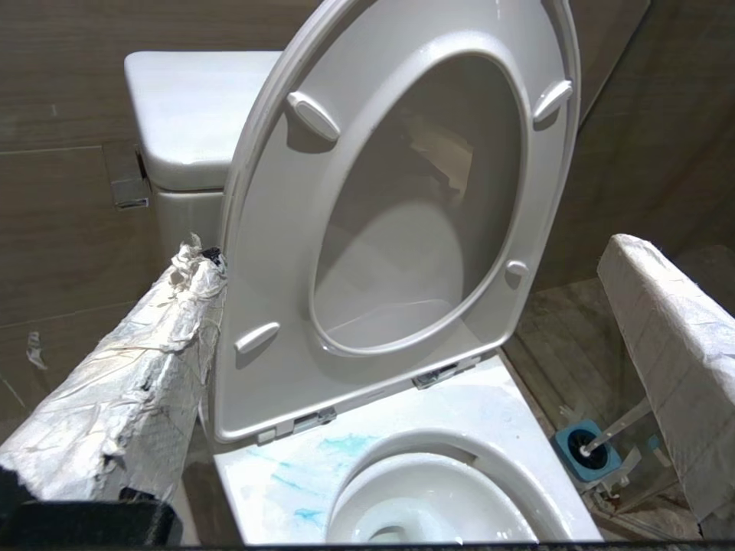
**Question:** Depth to point (410, 229), please. No need to be exact.
**Answer:** approx. 493mm

**Question:** Tell me how far into the scene point (462, 340) sits, measured from the camera. No need to be exact.
**Answer:** approx. 627mm

**Question:** Tell me the distance from the viewpoint to point (269, 37). No need to be exact.
**Answer:** approx. 594mm

**Question:** Estimate the distance from the camera to point (608, 511). No need to be exact.
**Answer:** approx. 961mm

**Question:** how about point (8, 119), is it farther than 1000mm from the camera
True or false?
**Answer:** false

